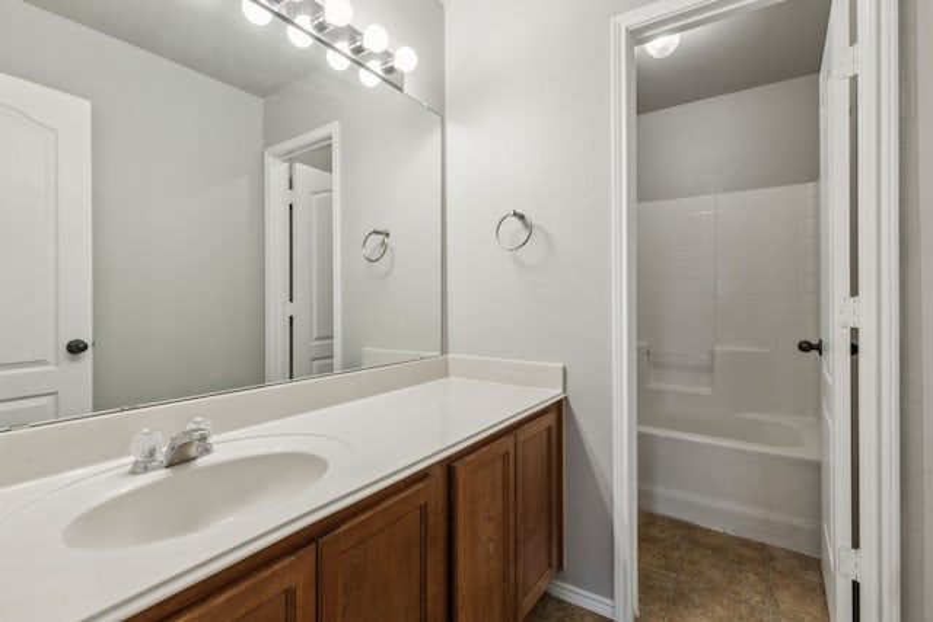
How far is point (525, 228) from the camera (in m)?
1.702
